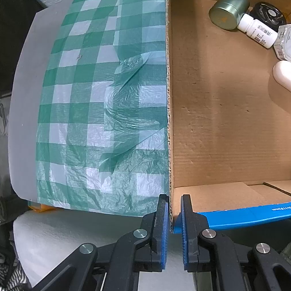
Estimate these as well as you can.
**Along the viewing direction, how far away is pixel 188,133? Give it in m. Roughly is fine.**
0.21 meters.

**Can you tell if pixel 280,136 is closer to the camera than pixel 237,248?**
No.

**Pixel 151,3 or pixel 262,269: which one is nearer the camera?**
Pixel 262,269.

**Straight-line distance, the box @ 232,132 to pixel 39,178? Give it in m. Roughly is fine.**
0.30 meters.

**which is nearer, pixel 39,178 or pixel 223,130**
Pixel 223,130.

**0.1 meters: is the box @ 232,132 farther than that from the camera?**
Yes.

